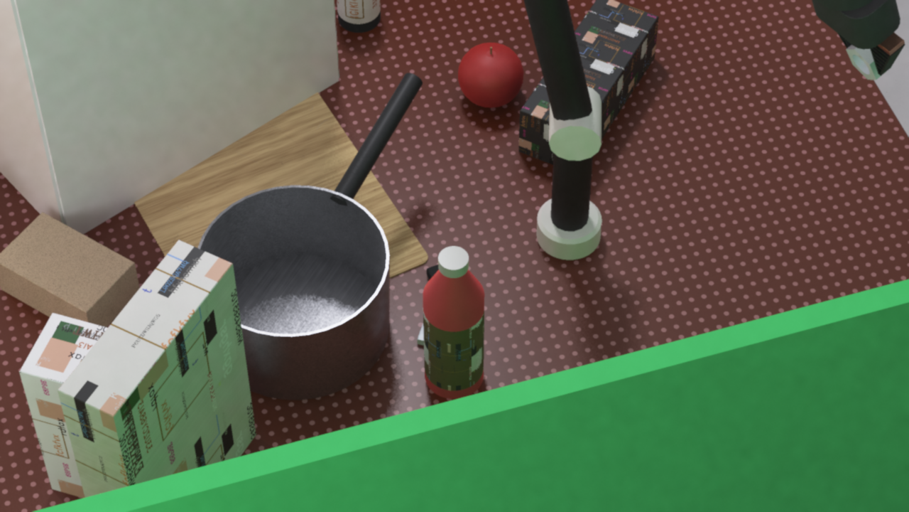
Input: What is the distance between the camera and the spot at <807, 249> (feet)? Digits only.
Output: 7.7
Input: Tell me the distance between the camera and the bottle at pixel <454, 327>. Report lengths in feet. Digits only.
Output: 6.9
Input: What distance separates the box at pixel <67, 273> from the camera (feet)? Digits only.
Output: 7.4
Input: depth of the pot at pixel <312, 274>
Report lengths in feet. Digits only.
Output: 7.6
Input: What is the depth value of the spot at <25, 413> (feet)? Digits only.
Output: 7.2
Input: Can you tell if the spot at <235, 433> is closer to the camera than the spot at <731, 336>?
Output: No
